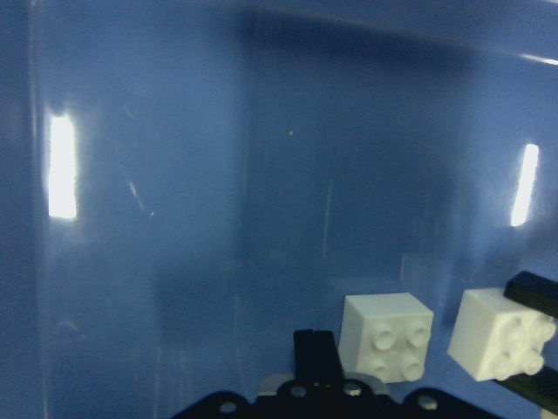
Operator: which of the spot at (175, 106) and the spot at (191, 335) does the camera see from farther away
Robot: The spot at (191, 335)
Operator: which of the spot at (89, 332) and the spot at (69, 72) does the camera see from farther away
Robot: The spot at (89, 332)
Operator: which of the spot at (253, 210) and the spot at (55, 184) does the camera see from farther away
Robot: The spot at (253, 210)
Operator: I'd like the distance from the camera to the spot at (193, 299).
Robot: ~16.3 cm
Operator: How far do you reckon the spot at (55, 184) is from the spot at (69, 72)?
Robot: ~3.8 cm
